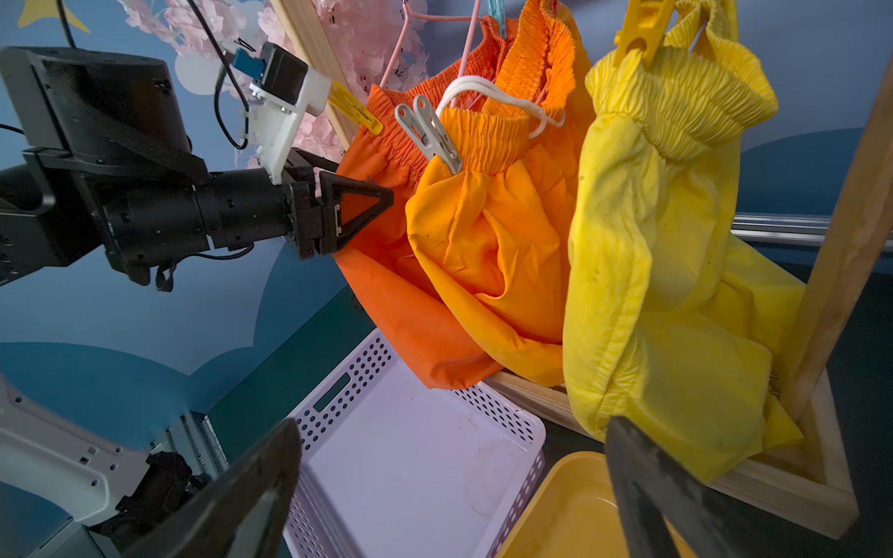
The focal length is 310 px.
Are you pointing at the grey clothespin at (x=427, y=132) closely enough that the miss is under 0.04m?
No.
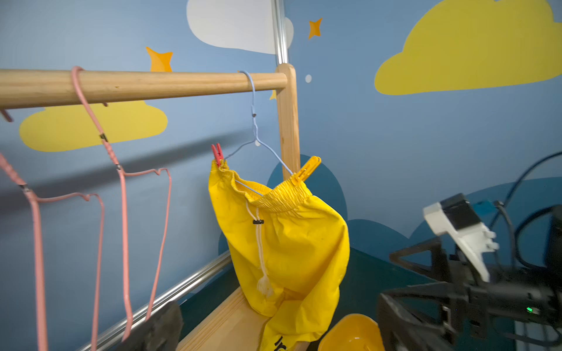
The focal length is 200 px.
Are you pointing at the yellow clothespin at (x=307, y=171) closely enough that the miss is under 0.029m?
No.
